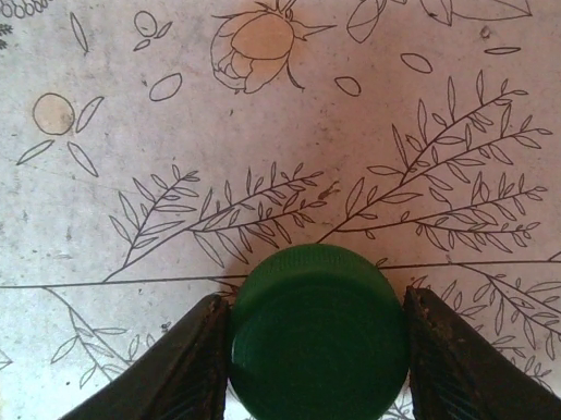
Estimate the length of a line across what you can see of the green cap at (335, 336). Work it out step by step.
Real span ≈ 3.6 cm
Edges: (231, 336), (406, 336)
Span in pixels = 406 - 231 = 175 px
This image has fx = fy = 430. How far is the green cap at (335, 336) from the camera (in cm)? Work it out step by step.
Depth = focal length * real span / span in pixels = 430 * 3.6 / 175 = 8.8 cm
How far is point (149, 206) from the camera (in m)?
0.094
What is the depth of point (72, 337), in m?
0.097
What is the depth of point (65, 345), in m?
0.097
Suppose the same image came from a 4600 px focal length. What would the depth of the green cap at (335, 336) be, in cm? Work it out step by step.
Depth = focal length * real span / span in pixels = 4600 * 3.6 / 175 = 94.6 cm
